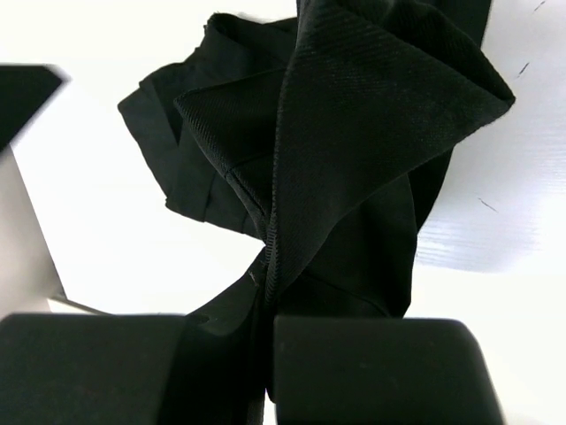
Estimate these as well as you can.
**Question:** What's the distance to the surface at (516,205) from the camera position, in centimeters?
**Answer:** The surface at (516,205) sits 25.5 centimeters from the camera.

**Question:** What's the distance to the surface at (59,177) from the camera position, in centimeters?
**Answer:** The surface at (59,177) sits 55.5 centimeters from the camera.

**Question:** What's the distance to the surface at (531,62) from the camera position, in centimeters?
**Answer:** The surface at (531,62) sits 22.3 centimeters from the camera.

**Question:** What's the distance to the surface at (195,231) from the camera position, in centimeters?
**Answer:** The surface at (195,231) sits 43.8 centimeters from the camera.

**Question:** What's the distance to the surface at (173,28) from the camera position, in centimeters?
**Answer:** The surface at (173,28) sits 34.9 centimeters from the camera.

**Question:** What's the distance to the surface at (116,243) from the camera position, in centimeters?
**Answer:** The surface at (116,243) sits 54.0 centimeters from the camera.

